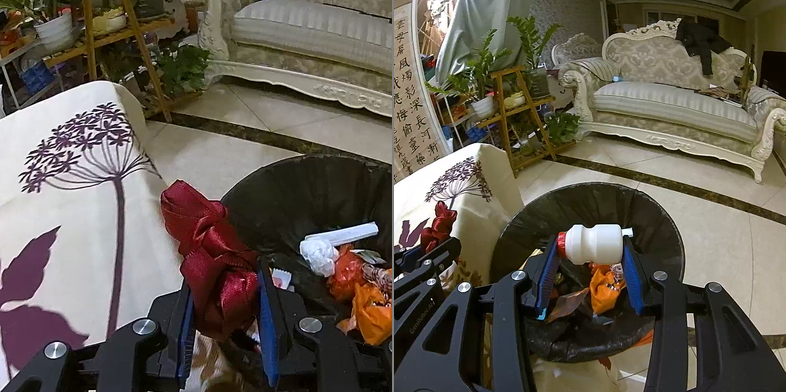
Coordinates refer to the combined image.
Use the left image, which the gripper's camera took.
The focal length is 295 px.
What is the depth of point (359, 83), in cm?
121.3
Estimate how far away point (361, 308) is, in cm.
24.2
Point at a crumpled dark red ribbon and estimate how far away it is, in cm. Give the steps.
Pixel: (213, 259)
Opposite edges: (180, 266), (246, 245)
Apparent size = sqrt((246 - 180)**2 + (266 - 245)**2) = 69 px
Real size ~ 2.6 cm
Depth = focal length * real size / apparent size = 295 * 2.6 / 69 = 11.1 cm
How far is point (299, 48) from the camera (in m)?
1.181
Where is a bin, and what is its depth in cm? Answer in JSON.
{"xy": [324, 187], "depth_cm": 34.1}
